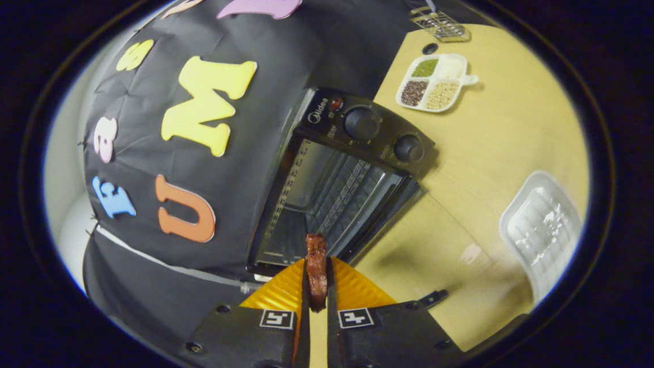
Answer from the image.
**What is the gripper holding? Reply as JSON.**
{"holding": "a reddish-brown, elongated item"}

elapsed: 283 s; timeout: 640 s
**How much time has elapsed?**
283 s

**Let me know the depth of the point at (283,201). Roughly is fine. Spell it out.**
Twenty-two centimetres.

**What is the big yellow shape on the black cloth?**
It is a letter M.

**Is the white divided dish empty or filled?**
The divided dish has small grain-like or bean-like pieces in its compartments.

